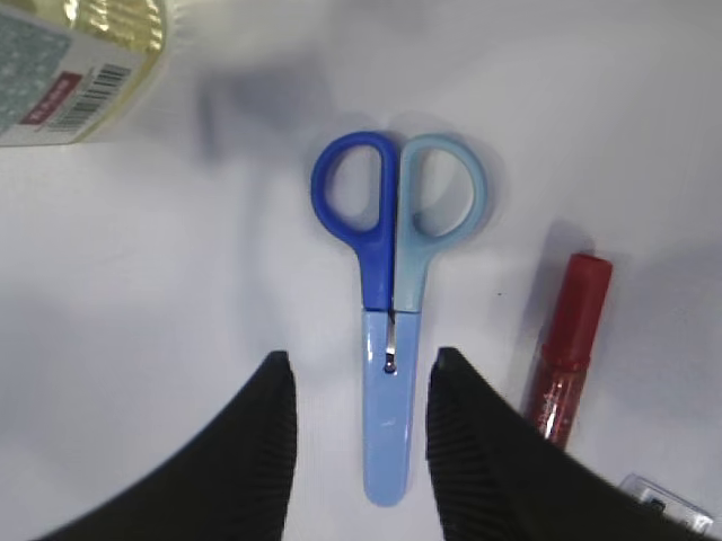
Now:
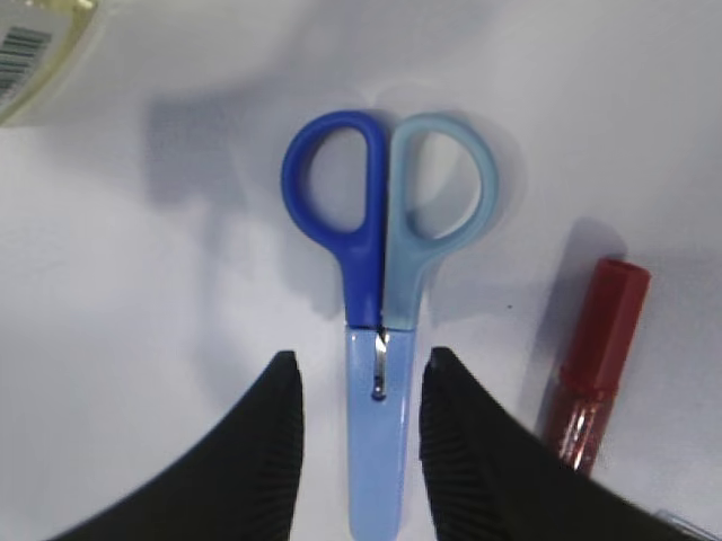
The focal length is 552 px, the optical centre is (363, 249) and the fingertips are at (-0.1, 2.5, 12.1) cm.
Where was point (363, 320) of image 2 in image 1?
[377, 304]
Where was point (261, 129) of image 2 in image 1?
[293, 146]
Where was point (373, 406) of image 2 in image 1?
[385, 377]
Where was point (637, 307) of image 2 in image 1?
[603, 293]
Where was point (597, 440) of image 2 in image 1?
[574, 405]
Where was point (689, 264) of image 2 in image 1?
[646, 257]
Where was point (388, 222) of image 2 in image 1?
[398, 223]
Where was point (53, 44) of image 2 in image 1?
[131, 77]
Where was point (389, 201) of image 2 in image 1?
[399, 205]
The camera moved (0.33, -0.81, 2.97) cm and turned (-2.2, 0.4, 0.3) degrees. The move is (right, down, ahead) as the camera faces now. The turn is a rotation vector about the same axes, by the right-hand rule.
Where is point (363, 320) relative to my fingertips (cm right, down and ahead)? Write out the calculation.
In image 1: (377, 304)
Lens distortion: small
Corrected for the turn = (377, 304) rotated by (2.2, -0.4, -0.3) degrees = (373, 283)
Parallax in y = 283 - 320 = -37 px
Pixels from centre = 283 - 249 = 34 px
Depth = (focal length * move down - pixels from centre * move ahead) / parallax = (552 * (-0.81) - 34 * 2.97) / (-37) = (-447.12 - 100.98) / (-37) = -548.1 / (-37) = 14.8 cm
Right of the camera = (x - centre x) * depth / focal length = (363 - 363) * 14.8 / 552 = 0.0 cm
Down from the camera = (y - centre y) * depth / focal length = (320 - 249) * 14.8 / 552 = 1.9 cm
Offset = (right, down, depth) - fingertips = (0.0, 1.9, 14.8) - (-0.1, 2.5, 12.1) = (0.1, -0.6, 2.7) cm
Between the fingers? no
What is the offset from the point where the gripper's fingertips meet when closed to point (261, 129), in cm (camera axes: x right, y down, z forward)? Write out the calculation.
In image 1: (293, 146)
Lens distortion: small
Corrected for the turn = (293, 146) rotated by (2.2, -0.4, -0.3) degrees = (288, 124)
Parallax in x = 288 - 261 = 27 px
Pixels from centre = 288 - 363 = -75 px
Depth = (focal length * move right - pixels from centre * move ahead) / parallax = (552 * 0.33 - (-75) * 2.97) / 27 = (182.16 - (-222.75)) / 27 = 404.91 / 27 = 15.0 cm
Right of the camera = (x - centre x) * depth / focal length = (261 - 363) * 15.0 / 552 = -2.8 cm
Down from the camera = (y - centre y) * depth / focal length = (129 - 249) * 15.0 / 552 = -3.3 cm
Offset = (right, down, depth) - fingertips = (-2.8, -3.3, 15.0) - (-0.1, 2.5, 12.1) = (-2.7, -5.8, 2.9) cm
Between the fingers? no
